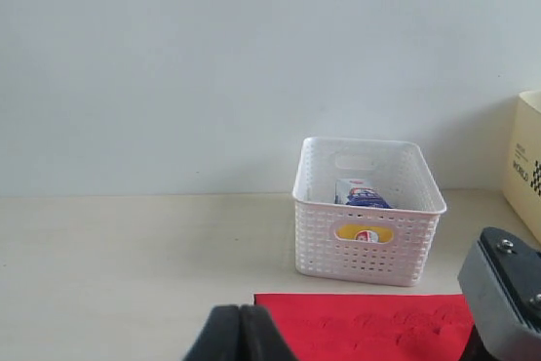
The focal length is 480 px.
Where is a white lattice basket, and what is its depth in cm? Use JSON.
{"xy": [395, 166], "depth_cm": 65.1}
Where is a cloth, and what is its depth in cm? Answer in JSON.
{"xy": [369, 348], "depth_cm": 41.4}
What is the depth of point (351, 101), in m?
0.655
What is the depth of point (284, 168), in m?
0.698
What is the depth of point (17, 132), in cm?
67.0
